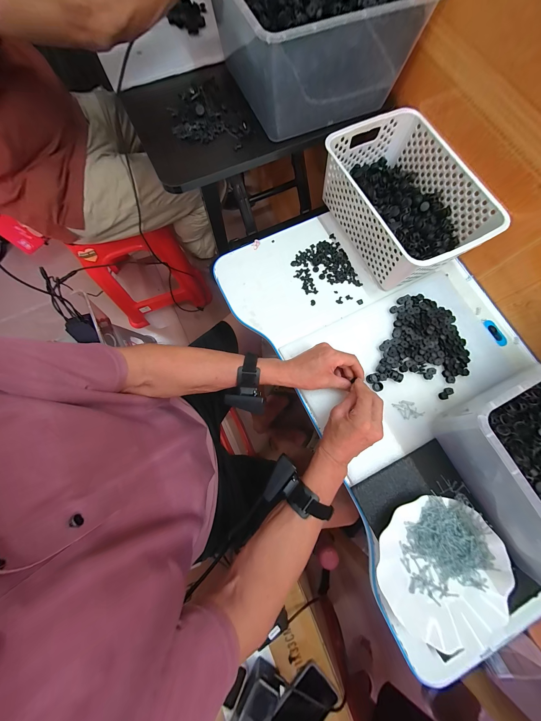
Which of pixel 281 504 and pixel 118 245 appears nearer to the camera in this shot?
pixel 281 504

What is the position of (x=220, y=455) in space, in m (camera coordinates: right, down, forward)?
(-0.119, 0.227, 0.574)

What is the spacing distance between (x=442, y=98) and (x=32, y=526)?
0.852 meters

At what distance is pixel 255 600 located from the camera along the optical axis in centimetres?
29.1

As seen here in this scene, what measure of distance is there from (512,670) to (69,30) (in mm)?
1843

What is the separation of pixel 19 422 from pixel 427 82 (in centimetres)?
80.0

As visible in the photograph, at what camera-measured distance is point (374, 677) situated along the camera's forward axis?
2.414 feet

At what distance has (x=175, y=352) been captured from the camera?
0.372m

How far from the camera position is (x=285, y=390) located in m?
1.052

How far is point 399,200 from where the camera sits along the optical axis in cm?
49.6

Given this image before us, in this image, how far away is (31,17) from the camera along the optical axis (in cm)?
35.8

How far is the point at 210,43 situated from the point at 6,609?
2.931 ft

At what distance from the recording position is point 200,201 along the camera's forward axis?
67.9 cm

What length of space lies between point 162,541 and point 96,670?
0.108 m

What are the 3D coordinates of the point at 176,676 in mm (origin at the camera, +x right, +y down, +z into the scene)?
(-84, 283, 216)

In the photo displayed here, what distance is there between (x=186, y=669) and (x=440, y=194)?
79.3 centimetres

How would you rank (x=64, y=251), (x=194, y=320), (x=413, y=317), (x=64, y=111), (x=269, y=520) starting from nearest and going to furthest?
(x=269, y=520) < (x=413, y=317) < (x=64, y=111) < (x=194, y=320) < (x=64, y=251)

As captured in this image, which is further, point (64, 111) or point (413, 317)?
point (64, 111)

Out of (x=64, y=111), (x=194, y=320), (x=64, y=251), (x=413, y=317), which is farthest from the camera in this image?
(x=64, y=251)

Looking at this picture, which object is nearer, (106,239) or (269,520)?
(269,520)

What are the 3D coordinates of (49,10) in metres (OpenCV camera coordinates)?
(-0.320, -0.509, 0.351)

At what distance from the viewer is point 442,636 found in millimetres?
333

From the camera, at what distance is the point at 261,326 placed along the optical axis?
1.560ft
